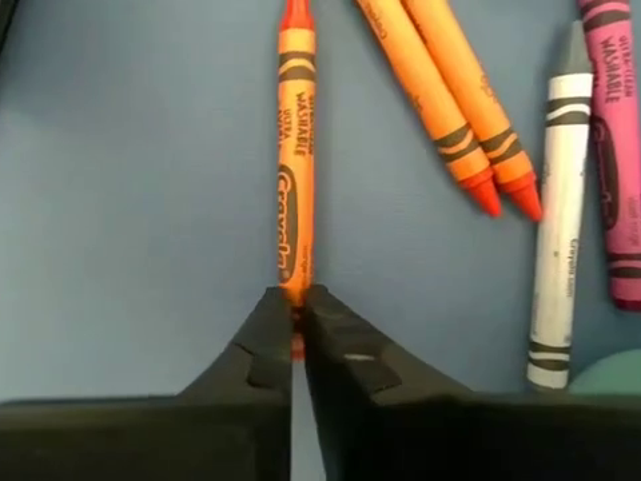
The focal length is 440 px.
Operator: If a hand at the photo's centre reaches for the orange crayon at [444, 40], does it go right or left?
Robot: Right
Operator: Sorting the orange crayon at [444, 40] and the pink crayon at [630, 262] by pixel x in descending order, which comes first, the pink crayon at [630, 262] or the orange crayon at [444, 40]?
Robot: The pink crayon
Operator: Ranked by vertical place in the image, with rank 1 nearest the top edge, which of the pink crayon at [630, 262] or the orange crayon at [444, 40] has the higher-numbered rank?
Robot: The pink crayon
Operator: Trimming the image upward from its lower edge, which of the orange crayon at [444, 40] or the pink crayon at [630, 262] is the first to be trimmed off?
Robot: The pink crayon
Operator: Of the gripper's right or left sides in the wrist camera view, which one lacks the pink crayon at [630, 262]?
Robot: Left
